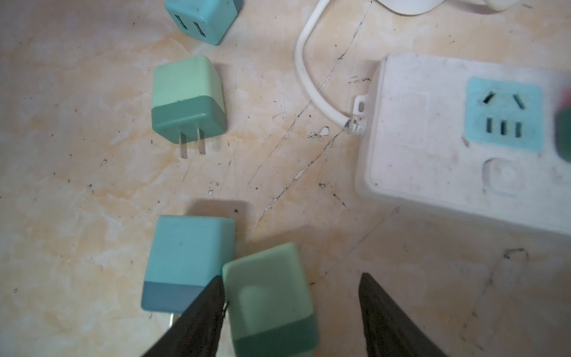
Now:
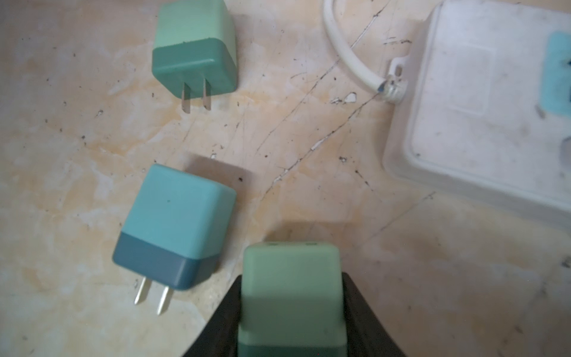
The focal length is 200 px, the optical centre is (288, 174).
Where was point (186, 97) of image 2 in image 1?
[183, 144]
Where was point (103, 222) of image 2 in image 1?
[116, 261]
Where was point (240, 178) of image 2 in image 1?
[235, 210]
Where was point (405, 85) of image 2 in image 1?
[365, 123]
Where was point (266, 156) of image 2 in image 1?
[256, 188]
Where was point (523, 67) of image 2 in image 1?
[451, 107]
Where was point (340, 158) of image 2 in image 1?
[319, 184]
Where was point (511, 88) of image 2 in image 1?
[443, 124]
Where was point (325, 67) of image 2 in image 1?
[301, 106]
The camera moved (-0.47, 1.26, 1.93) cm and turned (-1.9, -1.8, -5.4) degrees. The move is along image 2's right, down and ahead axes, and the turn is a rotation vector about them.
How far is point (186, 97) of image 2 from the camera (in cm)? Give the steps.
Match in image 1: (183, 144)
Lens distortion: small
Without the rotation = (183, 144) rotated by (1.9, 1.8, 5.4) degrees = (194, 128)
Shift in y = 128 - 97 = 31 px
Pixels from centre = 128 - 174 = -46 px
Depth = (focal length · move down - pixels from centre · move ahead) / shift = (200 · 1.26 - (-46) · 1.93) / 31 = (252 - (-88.78)) / 31 = 340.78 / 31 = 11.0 cm
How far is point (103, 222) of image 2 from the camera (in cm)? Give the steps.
Match in image 1: (116, 261)
Lens distortion: small
Without the rotation = (116, 261) rotated by (1.9, 1.8, 5.4) degrees = (122, 236)
Shift in x = 122 - 103 = 19 px
Pixels from centre = 122 - 288 = -166 px
Depth = (focal length · move right - pixels from centre · move ahead) / shift = (200 · (-0.47) - (-166) · 1.93) / 19 = (-94 - (-320.38)) / 19 = 226.38 / 19 = 11.9 cm
